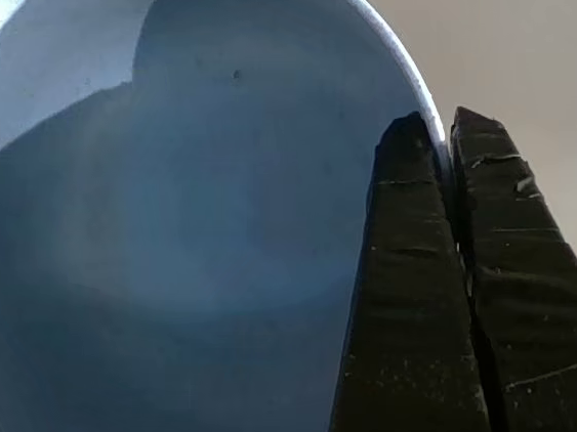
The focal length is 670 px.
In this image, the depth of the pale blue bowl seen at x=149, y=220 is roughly 18.0 cm.
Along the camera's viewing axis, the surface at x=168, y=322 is 18.0 cm out.
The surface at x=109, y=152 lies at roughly 17.7 cm from the camera.
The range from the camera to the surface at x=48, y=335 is 17.6 cm.
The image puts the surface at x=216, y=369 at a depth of 17.4 cm.
